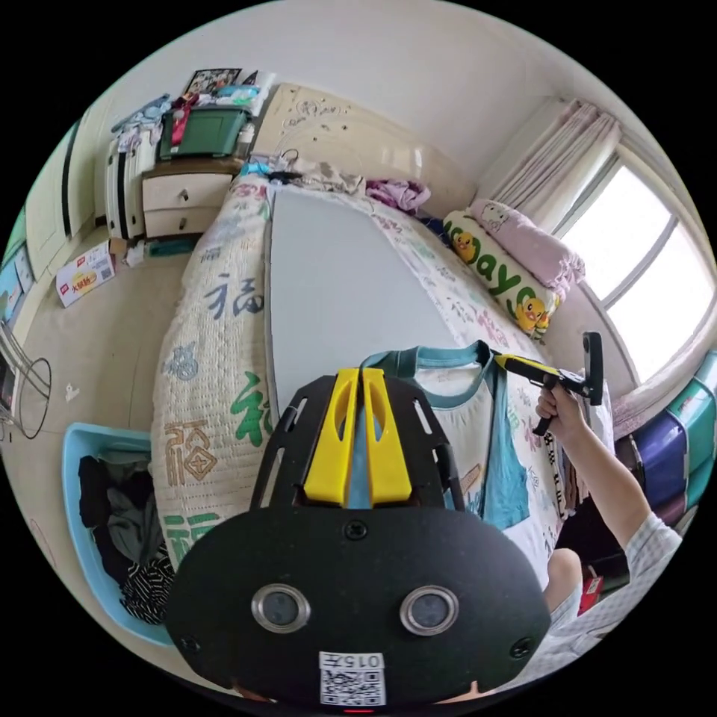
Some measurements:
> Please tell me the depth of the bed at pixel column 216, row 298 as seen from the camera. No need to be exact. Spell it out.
Two hundred ninety-four millimetres
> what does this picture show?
someone using hand-held grippers to handle a white and teal t-shirt over a bed in a bedroom.
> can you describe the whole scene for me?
it's a fisheye view of a bedroom, with a black and yellow gripper in front and a person's hand holding a similar tool on the right. a white and teal shirt is held over a bed that has a grey board and a patterned cover on it. around the bed there are pillows, a window with curtains, a nightstand, a suitcase and a light blue tub of dark clothes.
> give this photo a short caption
handling a shirt on a bed
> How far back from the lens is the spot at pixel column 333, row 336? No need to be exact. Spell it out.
Three hundred thirty-one millimetres
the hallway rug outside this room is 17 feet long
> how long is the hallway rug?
17 feet
